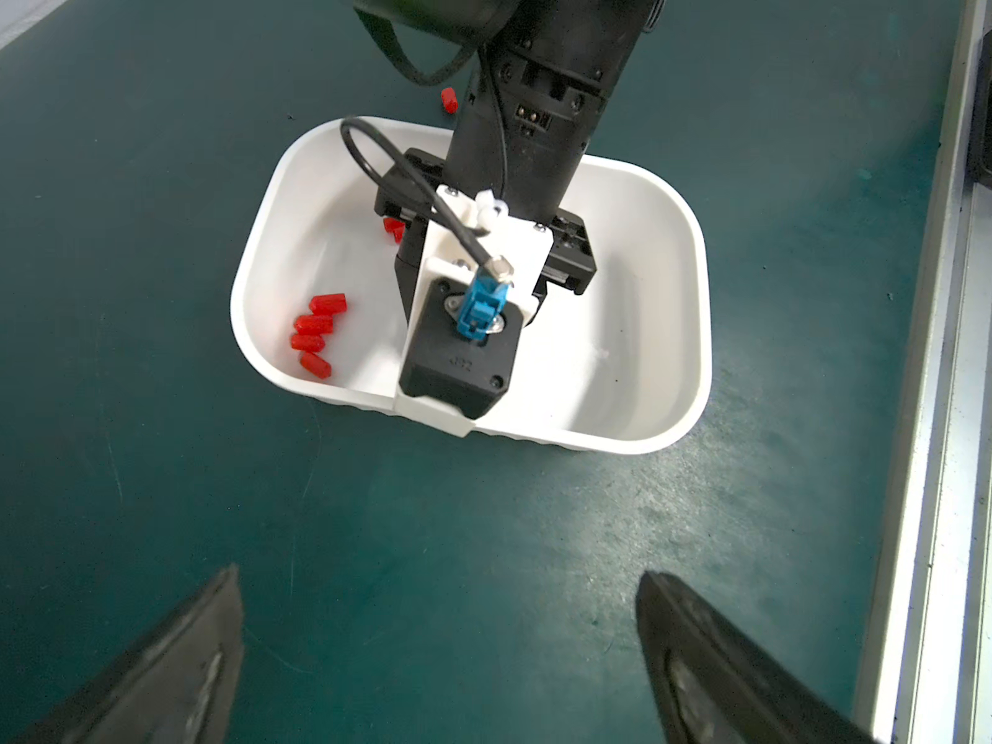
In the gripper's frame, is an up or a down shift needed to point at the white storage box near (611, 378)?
Down
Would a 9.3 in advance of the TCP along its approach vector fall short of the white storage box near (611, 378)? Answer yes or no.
No
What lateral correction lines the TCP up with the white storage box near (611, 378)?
Right by 4.2 in
